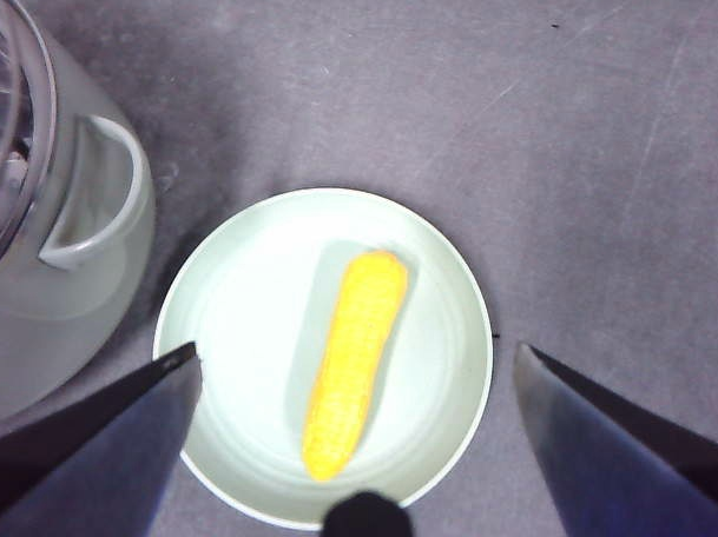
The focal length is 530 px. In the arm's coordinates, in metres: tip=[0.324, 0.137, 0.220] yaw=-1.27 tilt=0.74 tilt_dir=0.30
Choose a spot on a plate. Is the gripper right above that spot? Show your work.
Plate: at (243, 326)
Spot straight below the gripper: (353, 411)
Offset right in the picture: about -0.071 m
Offset up in the picture: about 0.054 m
Picture right, in the arm's axes = (cos(yaw), sin(yaw)) = (cos(-1.27), sin(-1.27)) = (0.296, -0.955)
Picture up, in the arm's axes = (-sin(yaw), cos(yaw)) = (0.955, 0.296)
Move = offset right * picture right + offset up * picture up = -0.071 * (0.296, -0.955) + 0.054 * (0.955, 0.296) = (0.031, 0.084) m
New position = tip + move = (0.324, 0.137) + (0.031, 0.084) = (0.355, 0.221) m
Length of the move = sqrt(0.031^2 + 0.084^2) = 0.090 m
Lined up (within 0.02 m)? 0.090 >= 0.02, so no
